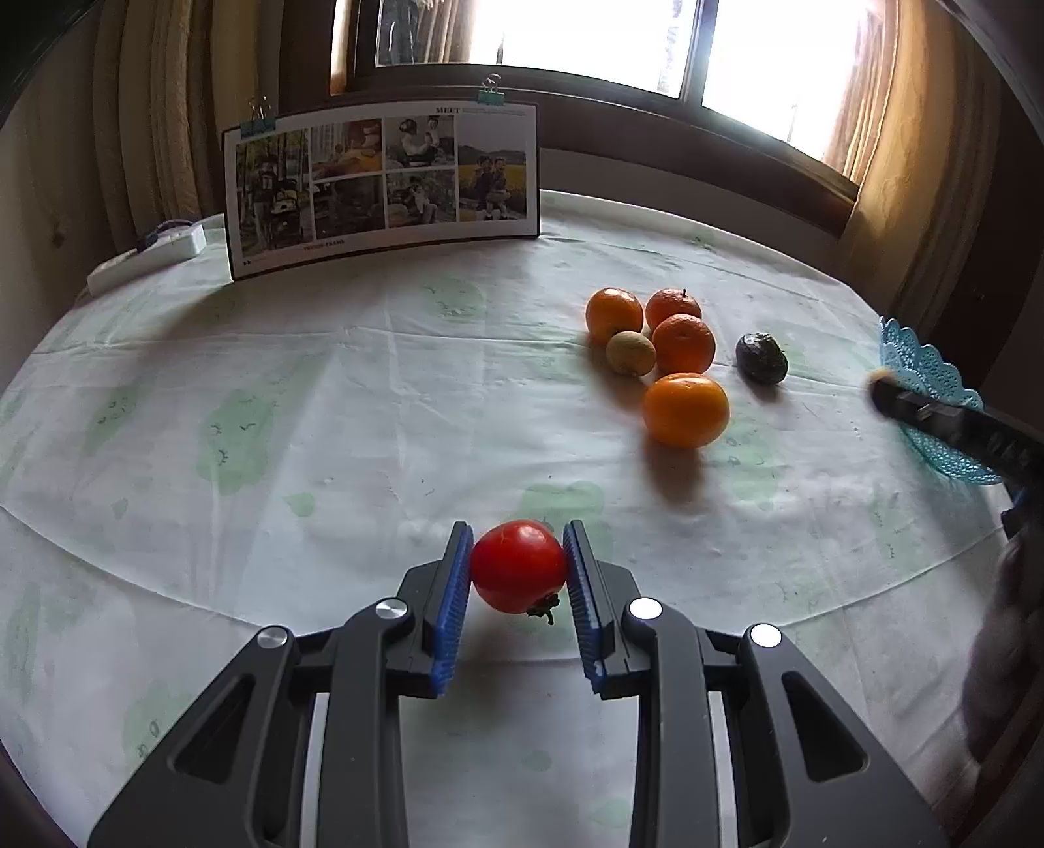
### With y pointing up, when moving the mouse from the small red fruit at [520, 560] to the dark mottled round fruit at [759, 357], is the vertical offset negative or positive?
positive

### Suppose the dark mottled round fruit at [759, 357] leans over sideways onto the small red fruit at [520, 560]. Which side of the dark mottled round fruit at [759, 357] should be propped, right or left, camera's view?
left

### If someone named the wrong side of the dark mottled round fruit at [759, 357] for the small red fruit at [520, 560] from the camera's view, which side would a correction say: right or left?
left

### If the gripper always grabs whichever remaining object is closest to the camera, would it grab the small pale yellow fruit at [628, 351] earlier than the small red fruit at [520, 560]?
no

